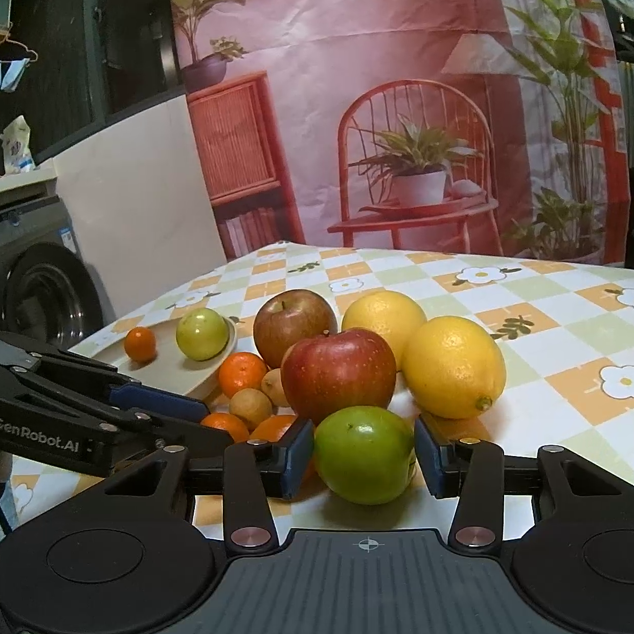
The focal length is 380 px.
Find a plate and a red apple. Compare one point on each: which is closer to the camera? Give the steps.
Plate: at (172, 371), depth ≈ 31.6 cm
Red apple: at (348, 369), depth ≈ 18.7 cm
Comparison: 18.7 < 31.6
Closer to the camera: red apple
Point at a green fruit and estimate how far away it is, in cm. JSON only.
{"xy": [362, 447], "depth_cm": 13.4}
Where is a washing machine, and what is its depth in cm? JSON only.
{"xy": [39, 290], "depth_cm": 91.6}
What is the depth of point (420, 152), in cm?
87.0
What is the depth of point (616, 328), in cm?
25.8
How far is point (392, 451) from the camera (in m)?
0.135
